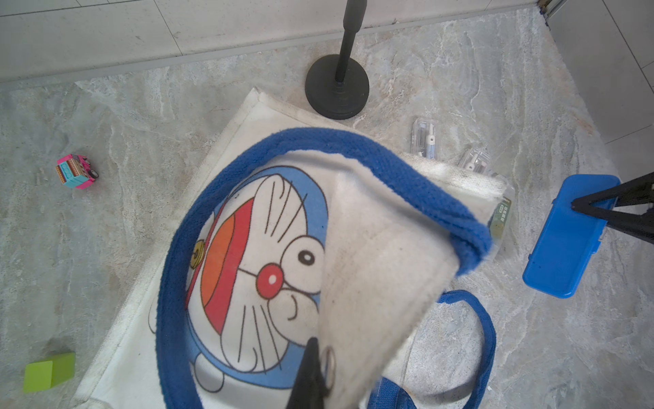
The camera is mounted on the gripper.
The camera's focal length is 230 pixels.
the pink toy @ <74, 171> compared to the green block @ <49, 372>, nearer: The green block
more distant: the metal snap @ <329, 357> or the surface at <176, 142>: The surface at <176, 142>
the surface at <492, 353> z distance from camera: 33.9 cm
